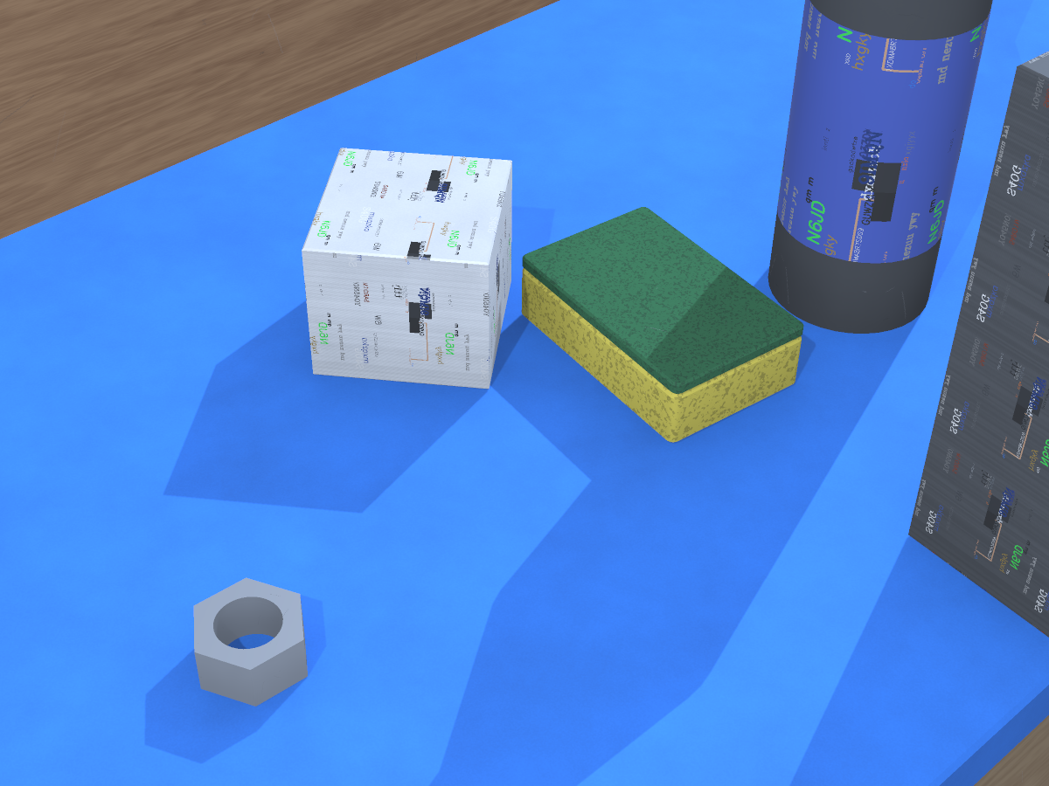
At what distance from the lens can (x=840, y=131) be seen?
0.69m

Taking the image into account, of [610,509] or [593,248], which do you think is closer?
[610,509]

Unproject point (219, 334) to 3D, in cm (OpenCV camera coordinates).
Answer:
(-13.9, -2.6, 75.0)

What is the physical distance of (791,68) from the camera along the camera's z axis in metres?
0.94

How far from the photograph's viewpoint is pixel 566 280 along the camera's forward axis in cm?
72.8

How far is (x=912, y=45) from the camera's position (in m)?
0.66

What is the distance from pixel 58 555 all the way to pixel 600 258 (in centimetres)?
26.8

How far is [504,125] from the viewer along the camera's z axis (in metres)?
0.89

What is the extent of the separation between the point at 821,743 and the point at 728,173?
366mm

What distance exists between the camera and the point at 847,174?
705 mm

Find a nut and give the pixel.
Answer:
(253, 665)

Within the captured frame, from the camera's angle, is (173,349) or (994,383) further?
(173,349)

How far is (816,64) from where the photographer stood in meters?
0.69

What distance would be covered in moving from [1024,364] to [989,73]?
1.372 feet

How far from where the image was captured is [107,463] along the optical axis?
684 mm

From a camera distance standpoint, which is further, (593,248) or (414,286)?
(593,248)

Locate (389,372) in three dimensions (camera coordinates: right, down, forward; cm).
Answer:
(-5.9, -0.9, 72.3)

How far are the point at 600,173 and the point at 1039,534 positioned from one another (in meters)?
0.34
